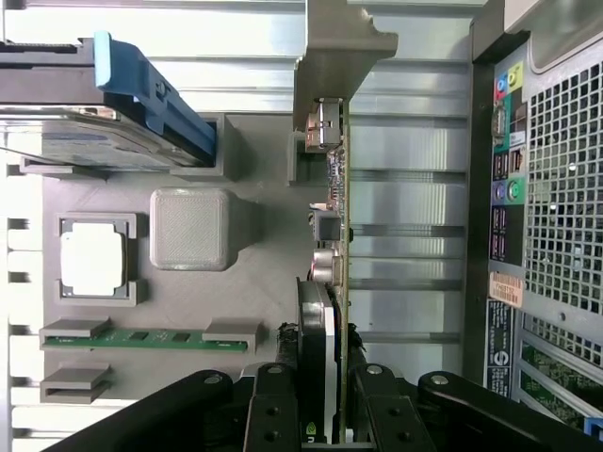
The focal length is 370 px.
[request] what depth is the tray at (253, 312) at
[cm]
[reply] 26.9 cm
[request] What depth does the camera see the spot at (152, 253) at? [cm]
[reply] 12.7 cm
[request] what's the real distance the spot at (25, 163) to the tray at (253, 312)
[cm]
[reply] 17.4 cm
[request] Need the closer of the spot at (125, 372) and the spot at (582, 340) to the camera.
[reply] the spot at (582, 340)
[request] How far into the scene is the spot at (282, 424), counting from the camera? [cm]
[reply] 7.9 cm
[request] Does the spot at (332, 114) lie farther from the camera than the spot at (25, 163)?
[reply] no
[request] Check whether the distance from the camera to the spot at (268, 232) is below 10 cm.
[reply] no
